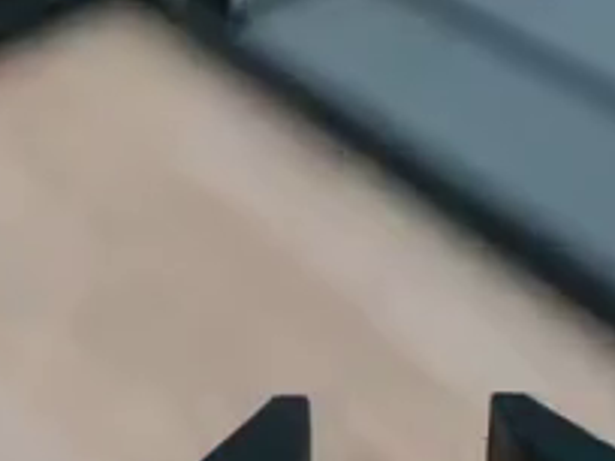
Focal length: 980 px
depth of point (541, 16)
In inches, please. Somewhere near 83.4 in.
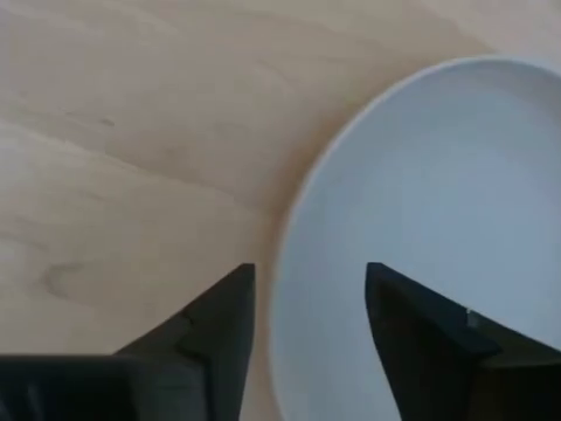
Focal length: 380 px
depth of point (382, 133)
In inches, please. Somewhere near 5.6 in.
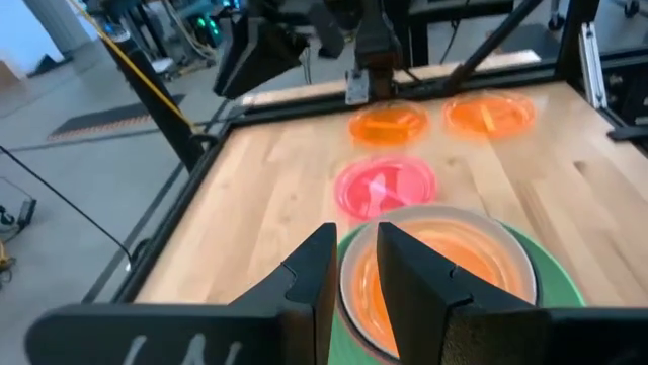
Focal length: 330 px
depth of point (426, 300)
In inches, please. Somewhere near 2.6 in.
